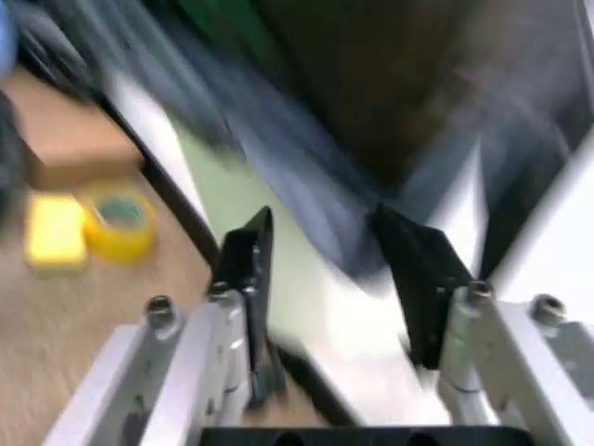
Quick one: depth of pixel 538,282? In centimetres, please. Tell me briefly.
Looks like 33.5 centimeters.
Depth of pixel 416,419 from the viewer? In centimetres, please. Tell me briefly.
Looks like 43.1 centimeters.
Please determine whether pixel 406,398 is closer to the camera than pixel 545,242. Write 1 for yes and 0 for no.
0
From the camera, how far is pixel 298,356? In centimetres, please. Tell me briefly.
Approximately 53.1 centimeters.
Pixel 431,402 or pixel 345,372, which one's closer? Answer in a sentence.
The nearer one is pixel 431,402.
